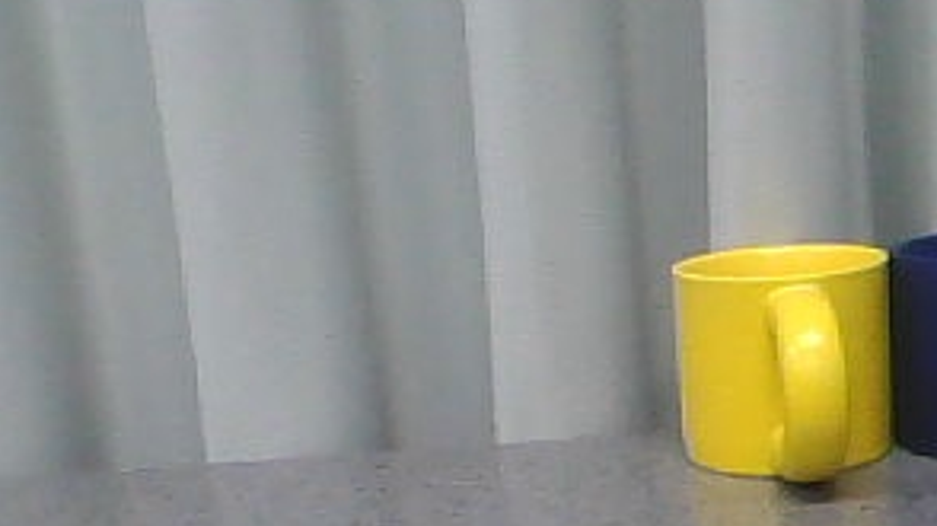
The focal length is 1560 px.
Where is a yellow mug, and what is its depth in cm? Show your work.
Pixel: (779, 323)
Edges: (681, 368), (888, 357)
Size in pixels = sqrt((888 - 681)**2 + (368 - 357)**2) = 207 px
Physical size ~ 8.3 cm
Distance = focal length * physical size / size in pixels = 1560 * 8.3 / 207 = 62.6 cm
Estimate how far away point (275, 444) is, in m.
0.729
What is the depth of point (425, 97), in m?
0.704
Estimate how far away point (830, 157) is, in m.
0.683
